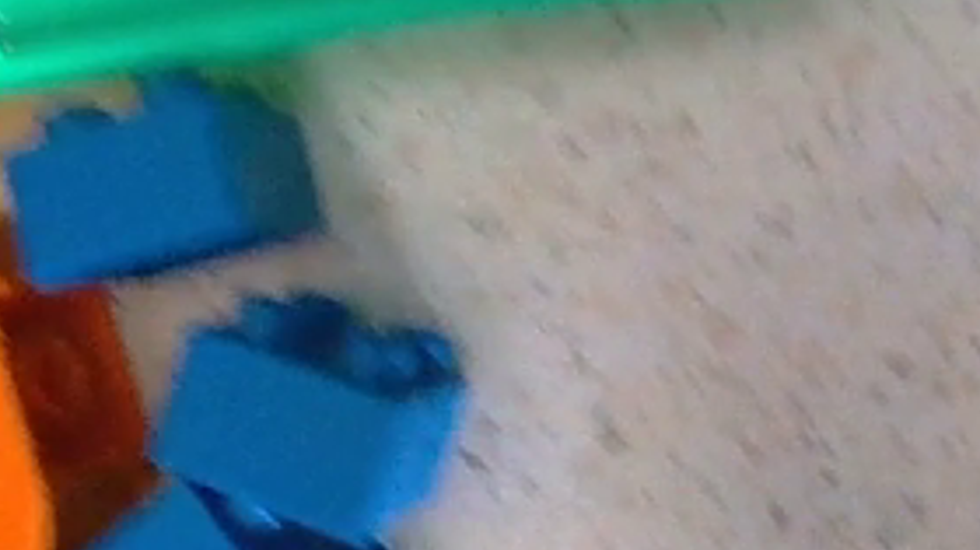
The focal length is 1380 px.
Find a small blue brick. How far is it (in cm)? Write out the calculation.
Position in the image: (194, 176)
Opposite edges: (14, 212), (302, 140)
Apparent size = sqrt((302 - 14)^2 + (212 - 140)^2) = 297 px
Actual size ≈ 4.1 cm
Depth = focal length * actual size / apparent size = 1380 * 4.1 / 297 = 19.1 cm
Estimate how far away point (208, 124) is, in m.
0.178
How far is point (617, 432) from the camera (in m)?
0.198
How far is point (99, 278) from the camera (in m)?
0.192
